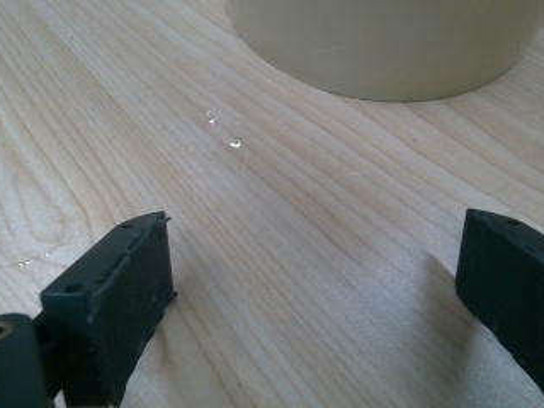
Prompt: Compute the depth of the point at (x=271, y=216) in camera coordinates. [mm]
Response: I'd say 113 millimeters.

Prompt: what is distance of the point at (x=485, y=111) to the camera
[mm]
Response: 131 millimeters.

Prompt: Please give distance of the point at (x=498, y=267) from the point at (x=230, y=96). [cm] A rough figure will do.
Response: roughly 10 centimeters

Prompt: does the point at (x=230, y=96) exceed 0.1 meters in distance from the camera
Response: yep

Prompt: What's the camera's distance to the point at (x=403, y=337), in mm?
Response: 95 millimeters, roughly.

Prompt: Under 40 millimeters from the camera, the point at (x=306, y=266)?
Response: nope

